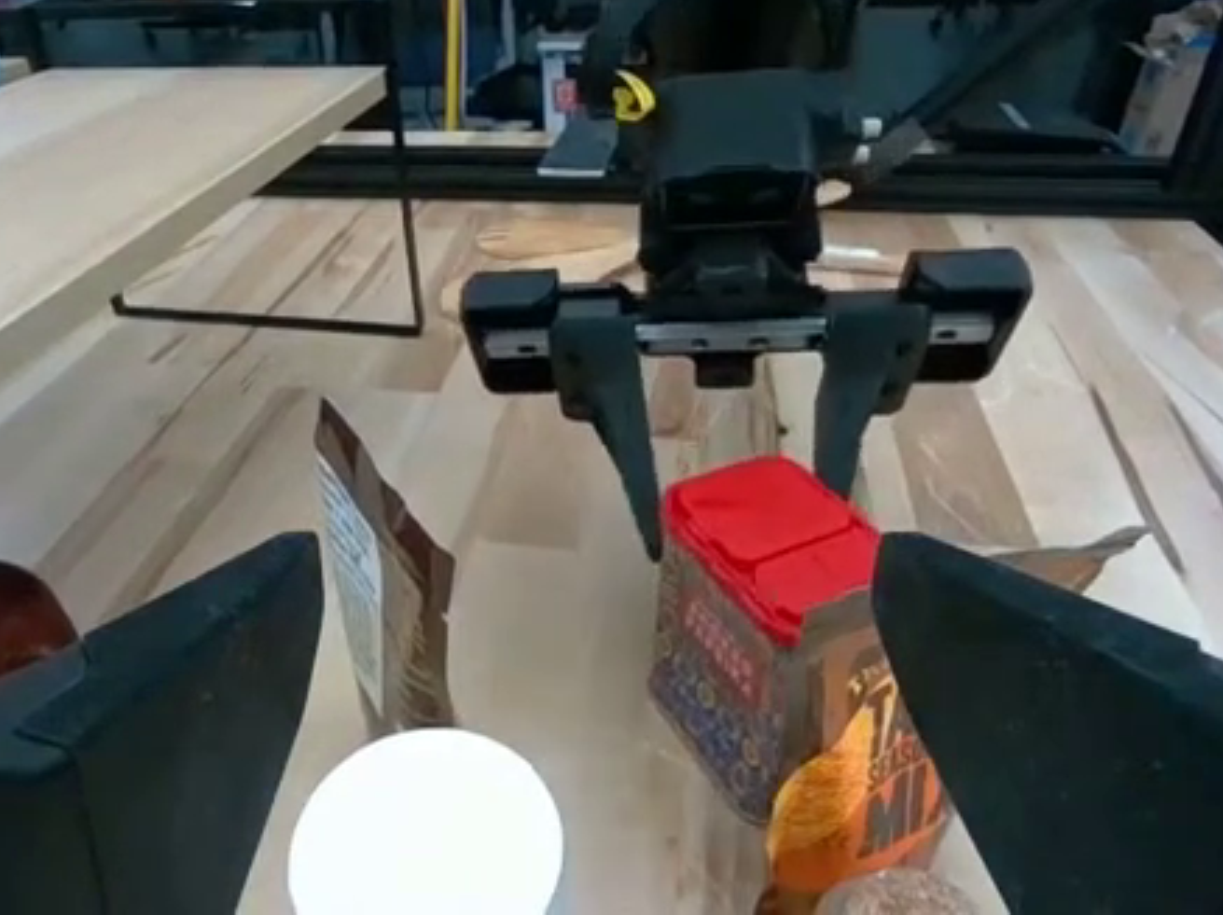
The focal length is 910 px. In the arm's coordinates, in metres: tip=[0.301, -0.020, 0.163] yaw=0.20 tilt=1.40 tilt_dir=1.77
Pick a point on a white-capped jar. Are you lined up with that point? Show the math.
White-capped jar: at (426, 818)
Going straight down, the gripper lands at: (572, 881)
Error right in the image ≈ -0.022 m
Error up in the image ≈ 0.011 m
Image right, in the arm's axes = (cos(yaw), sin(yaw)) = (cos(0.20), sin(0.20)) = (0.980, 0.199)
Image up, in the arm's axes = (-sin(yaw), cos(yaw)) = (-0.199, 0.980)
Move = error right · image right + error up · image up = -0.022 · (0.980, 0.199) + 0.011 · (-0.199, 0.980) = (-0.024, 0.006) m
Target = tip + move = (0.301, -0.020) + (-0.024, 0.006) = (0.277, -0.014) m
Distance to move = √((-0.024)² + 0.006²) = 0.025 m
Lined up (within 0.02 m)? 0.025 ≥ 0.02, so no
